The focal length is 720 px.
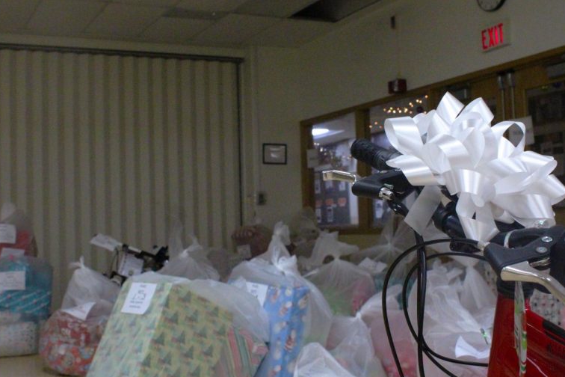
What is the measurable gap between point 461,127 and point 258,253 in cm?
520

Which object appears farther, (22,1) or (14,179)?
(14,179)

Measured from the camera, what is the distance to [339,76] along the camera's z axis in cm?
621

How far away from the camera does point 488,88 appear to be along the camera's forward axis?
15.2 feet

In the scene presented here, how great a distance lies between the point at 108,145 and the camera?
6.46 meters

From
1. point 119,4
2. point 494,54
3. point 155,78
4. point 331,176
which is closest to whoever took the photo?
point 331,176

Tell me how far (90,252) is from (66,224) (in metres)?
0.32

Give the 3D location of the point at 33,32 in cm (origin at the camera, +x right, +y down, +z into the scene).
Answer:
(-213, -133, 608)

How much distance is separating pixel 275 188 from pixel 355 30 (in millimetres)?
1681

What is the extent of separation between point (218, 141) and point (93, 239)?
2520 millimetres

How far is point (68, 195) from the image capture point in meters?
6.29

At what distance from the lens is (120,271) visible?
190 inches

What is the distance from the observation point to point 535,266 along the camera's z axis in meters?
0.69

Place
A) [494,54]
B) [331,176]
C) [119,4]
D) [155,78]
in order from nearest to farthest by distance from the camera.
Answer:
[331,176]
[494,54]
[119,4]
[155,78]

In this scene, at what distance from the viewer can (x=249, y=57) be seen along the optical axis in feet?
22.3

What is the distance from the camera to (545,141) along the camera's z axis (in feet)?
13.7

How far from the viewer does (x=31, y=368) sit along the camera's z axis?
4.25 metres

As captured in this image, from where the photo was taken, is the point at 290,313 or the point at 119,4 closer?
the point at 290,313

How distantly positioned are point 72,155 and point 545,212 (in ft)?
19.4

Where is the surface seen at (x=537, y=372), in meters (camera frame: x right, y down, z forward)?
(0.30, 0.22, 0.87)

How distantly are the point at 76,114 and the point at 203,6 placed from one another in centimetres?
170

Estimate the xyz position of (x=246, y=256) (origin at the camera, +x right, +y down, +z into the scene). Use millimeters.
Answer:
(-293, 552, 5826)

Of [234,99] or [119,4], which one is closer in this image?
[119,4]
